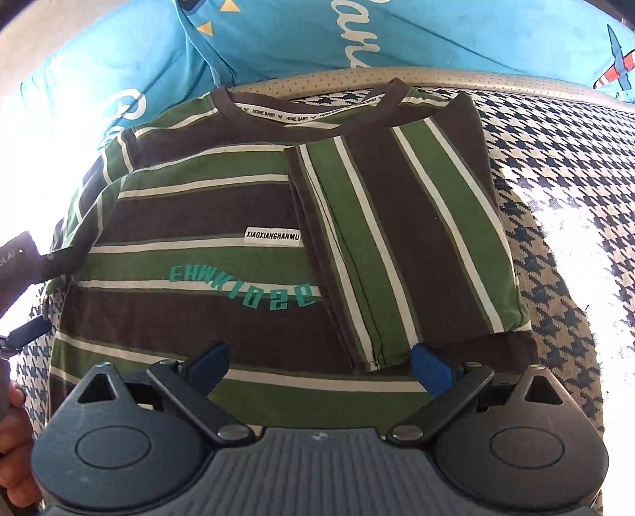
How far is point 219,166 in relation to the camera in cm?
21.7

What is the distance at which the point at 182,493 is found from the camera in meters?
0.04

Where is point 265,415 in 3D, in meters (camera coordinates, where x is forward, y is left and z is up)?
(0.148, 0.030, -0.077)

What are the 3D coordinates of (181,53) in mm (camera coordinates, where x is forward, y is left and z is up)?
(222, 146, 237)

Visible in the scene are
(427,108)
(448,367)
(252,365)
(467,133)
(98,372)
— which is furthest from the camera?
(427,108)

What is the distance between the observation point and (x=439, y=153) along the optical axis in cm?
19.2

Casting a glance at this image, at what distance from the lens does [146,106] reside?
10.21 inches

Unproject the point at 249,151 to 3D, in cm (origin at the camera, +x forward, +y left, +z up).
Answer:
(21.9, 5.6, 10.0)

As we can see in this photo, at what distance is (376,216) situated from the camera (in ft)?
0.61

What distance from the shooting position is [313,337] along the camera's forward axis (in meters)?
0.16

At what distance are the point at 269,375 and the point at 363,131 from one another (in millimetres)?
190

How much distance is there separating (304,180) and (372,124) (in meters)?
0.08

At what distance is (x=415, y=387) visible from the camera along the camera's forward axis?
0.471ft

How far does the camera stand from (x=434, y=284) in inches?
6.42

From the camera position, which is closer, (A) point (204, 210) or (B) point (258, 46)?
(A) point (204, 210)

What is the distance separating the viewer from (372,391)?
0.482 feet

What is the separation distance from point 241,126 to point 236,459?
245 mm

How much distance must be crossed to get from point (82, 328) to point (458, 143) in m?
0.33

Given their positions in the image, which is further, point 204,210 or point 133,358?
point 204,210

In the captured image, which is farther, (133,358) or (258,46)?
(258,46)

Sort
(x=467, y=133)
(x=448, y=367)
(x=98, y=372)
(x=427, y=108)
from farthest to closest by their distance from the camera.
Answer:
(x=427, y=108) → (x=467, y=133) → (x=448, y=367) → (x=98, y=372)

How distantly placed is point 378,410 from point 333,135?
19.8cm

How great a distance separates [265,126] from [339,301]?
0.16 meters
